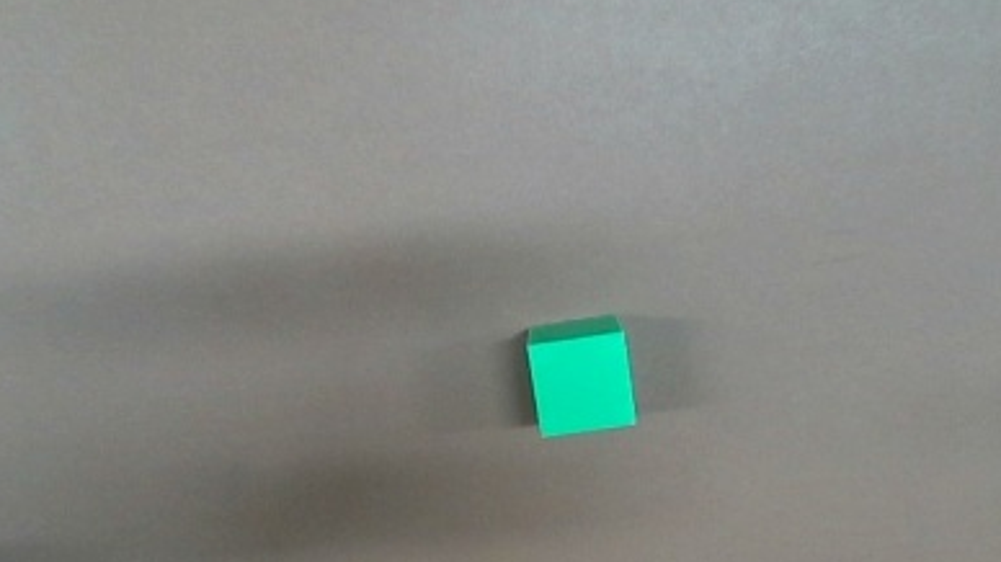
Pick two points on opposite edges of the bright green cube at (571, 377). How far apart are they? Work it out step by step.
True size ≈ 3.6 cm
Edges: (532, 383), (631, 369)
Size in the image = √((631 − 532)² + (383 − 369)²) = 100 px
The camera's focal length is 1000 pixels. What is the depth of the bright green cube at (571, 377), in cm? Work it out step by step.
Distance from the camera = focal length × true size ÷ size in the image = 1000 × 3.6 ÷ 100 = 36.0 cm
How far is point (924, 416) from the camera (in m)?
0.389
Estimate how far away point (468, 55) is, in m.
0.366
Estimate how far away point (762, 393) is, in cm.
39.0
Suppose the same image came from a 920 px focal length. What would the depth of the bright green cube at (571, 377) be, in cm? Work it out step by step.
Distance from the camera = focal length × true size ÷ size in the image = 920 × 3.6 ÷ 100 = 33.1 cm
